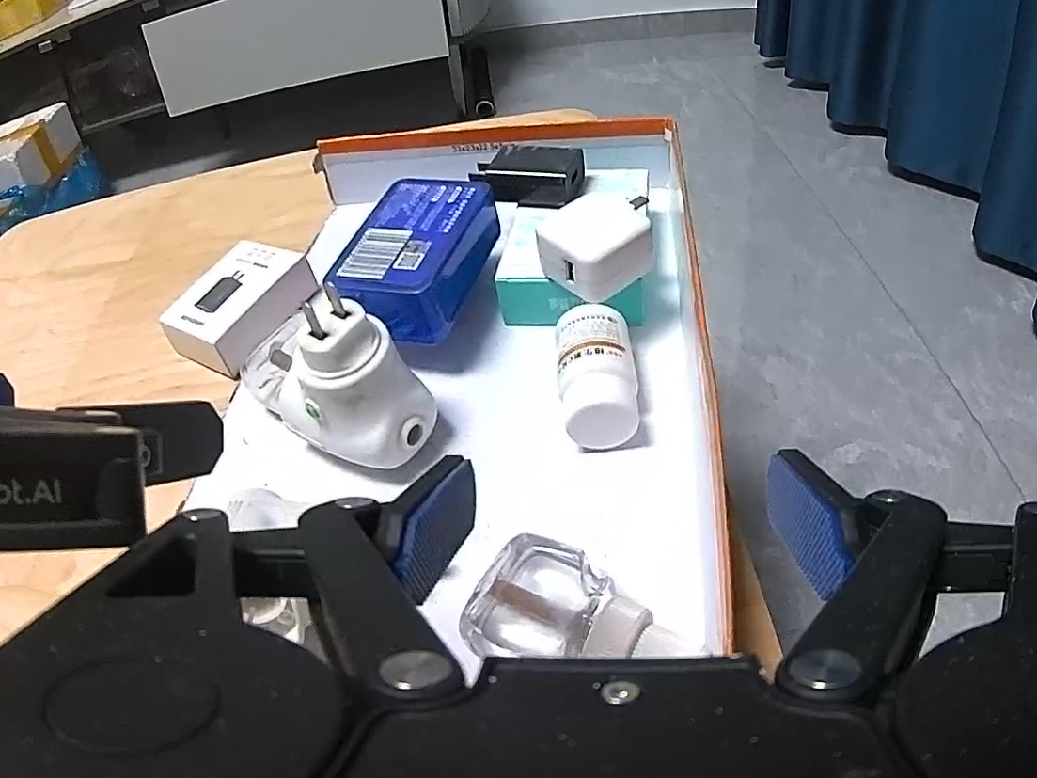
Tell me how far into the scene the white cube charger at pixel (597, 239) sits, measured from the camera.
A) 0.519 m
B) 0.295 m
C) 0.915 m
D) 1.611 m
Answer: B
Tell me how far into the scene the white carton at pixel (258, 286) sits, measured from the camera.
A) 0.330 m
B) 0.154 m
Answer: A
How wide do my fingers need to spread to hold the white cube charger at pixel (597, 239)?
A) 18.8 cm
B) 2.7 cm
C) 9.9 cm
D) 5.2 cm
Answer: D
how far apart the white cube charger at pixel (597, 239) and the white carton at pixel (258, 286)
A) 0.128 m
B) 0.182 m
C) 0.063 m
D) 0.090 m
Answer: B
